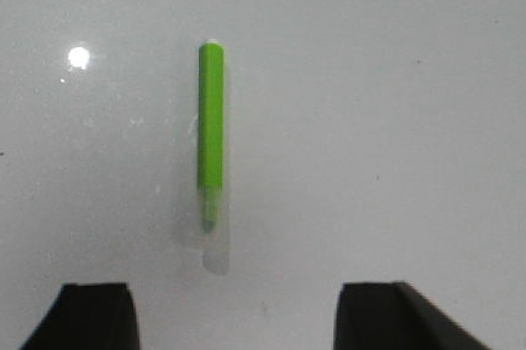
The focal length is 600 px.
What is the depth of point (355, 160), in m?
0.37
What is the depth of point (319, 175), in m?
0.36
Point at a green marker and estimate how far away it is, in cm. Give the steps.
Location: (210, 52)
Edges: (209, 230), (212, 41)
Size in pixels = √((212 - 209)² + (230 - 41)²) = 189 px
Real size ≈ 11.9 cm
Depth = focal length × real size / size in pixels = 600 × 11.9 / 189 = 37.8 cm
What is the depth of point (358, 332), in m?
0.10
